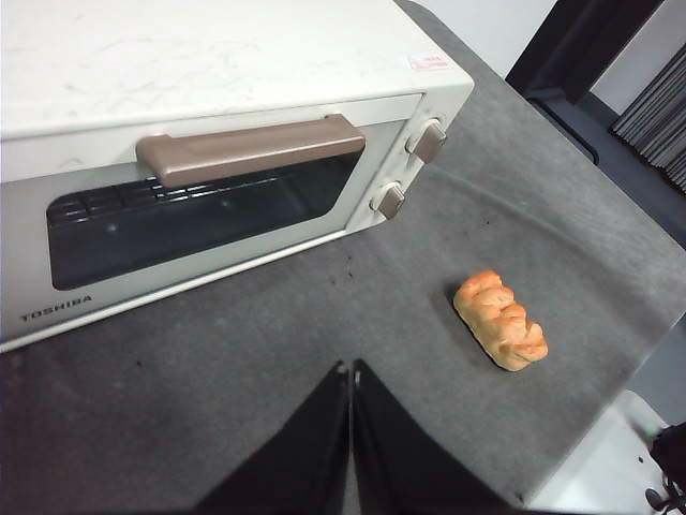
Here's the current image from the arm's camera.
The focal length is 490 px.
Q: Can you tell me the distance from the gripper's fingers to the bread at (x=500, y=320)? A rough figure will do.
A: ~39cm.
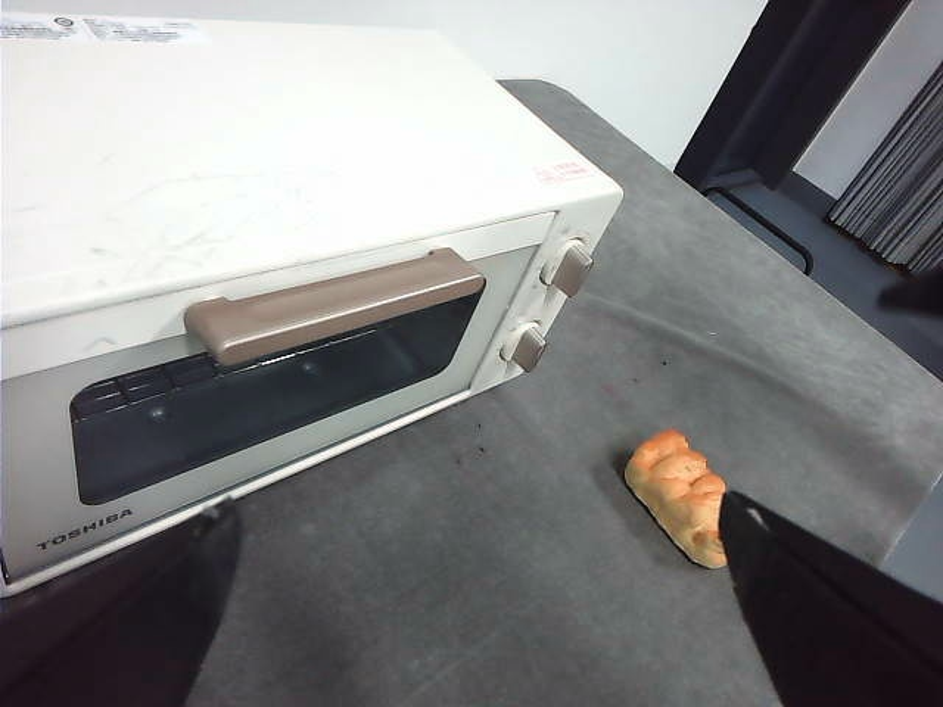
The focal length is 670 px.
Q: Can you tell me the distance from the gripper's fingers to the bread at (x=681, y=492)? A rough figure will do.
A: ~41cm.
